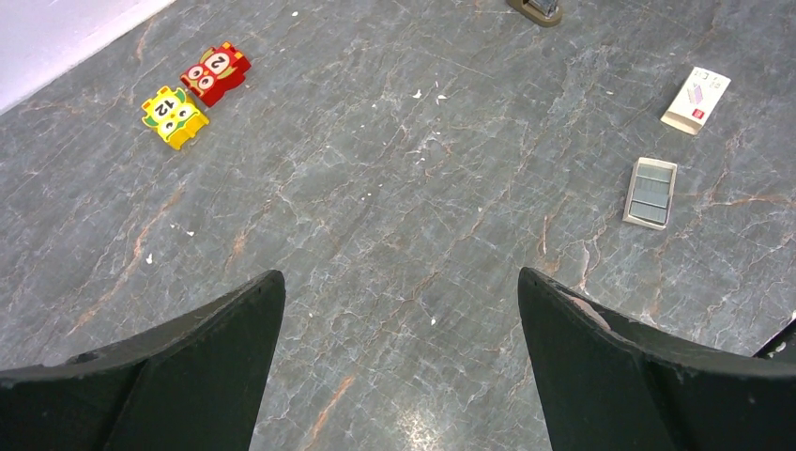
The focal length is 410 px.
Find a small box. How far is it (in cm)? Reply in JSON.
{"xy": [648, 204], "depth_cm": 32.4}
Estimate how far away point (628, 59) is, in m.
0.387
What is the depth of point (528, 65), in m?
0.404
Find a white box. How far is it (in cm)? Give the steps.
Pixel: (686, 115)
Endpoints: (677, 129), (713, 72)
Span in the image = sqrt((713 - 677)^2 + (129 - 72)^2) = 67 px
True span: about 5.6 cm
Distance from the camera = focal length * true span / span in the image = 410 * 5.6 / 67 = 34.3 cm
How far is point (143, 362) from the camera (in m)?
0.070
